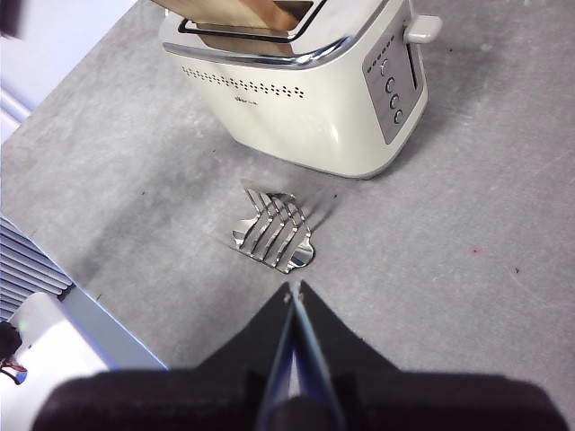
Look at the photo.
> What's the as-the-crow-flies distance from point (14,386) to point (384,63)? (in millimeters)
564 millimeters or so.
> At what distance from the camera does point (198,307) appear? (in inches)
Close to 17.8 inches.
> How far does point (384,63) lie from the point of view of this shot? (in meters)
Its depth is about 0.348 meters.
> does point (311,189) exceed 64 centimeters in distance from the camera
no
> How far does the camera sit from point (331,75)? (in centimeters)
The camera is 32.2 centimeters from point (331,75).
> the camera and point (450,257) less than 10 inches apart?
no
